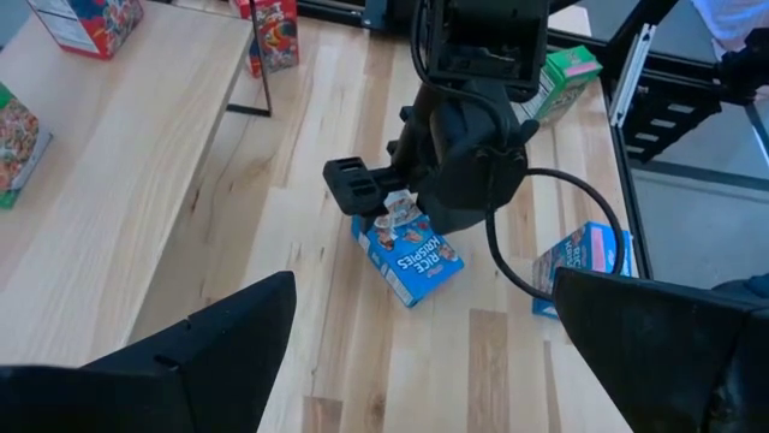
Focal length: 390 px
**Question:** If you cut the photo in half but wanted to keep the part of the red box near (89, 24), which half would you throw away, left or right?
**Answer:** right

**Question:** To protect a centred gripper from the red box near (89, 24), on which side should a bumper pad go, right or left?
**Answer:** left

